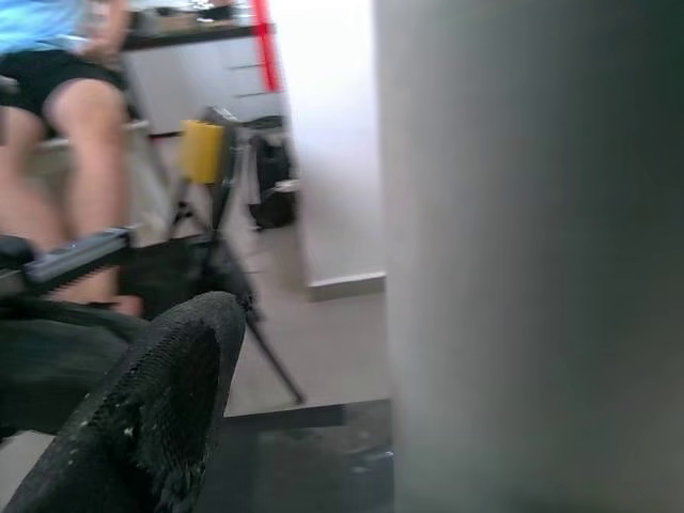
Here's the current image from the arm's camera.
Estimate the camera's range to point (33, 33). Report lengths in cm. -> 100.4 cm or so.
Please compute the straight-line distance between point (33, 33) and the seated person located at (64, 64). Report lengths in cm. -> It's about 15.1 cm.
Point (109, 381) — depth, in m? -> It's roughly 0.066 m from the lens.
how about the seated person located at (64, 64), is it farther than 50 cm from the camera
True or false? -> True.
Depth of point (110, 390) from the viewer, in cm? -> Looks like 6.3 cm.
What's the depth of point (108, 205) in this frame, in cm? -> Roughly 86.9 cm.
